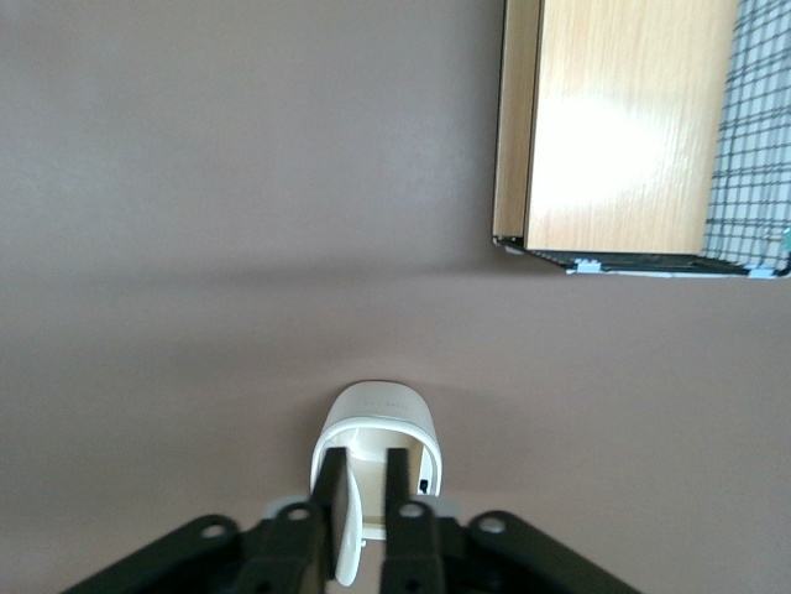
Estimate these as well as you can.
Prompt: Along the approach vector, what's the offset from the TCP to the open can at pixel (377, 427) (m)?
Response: Around 0.305 m forward.

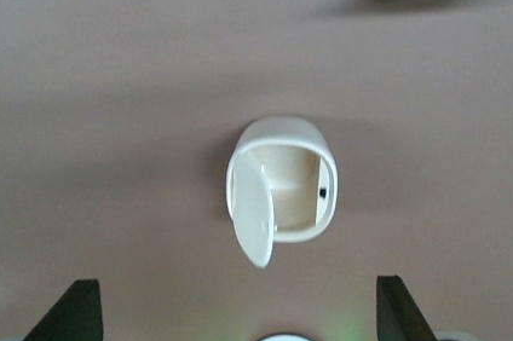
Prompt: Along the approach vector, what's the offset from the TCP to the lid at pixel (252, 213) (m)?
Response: Around 0.395 m forward.

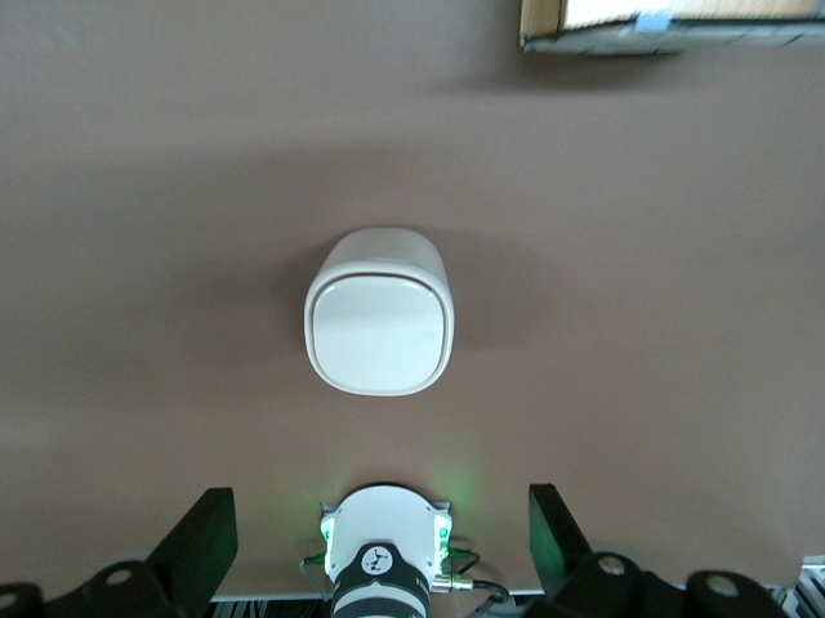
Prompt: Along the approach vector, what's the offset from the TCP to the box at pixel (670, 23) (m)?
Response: Around 0.108 m forward.

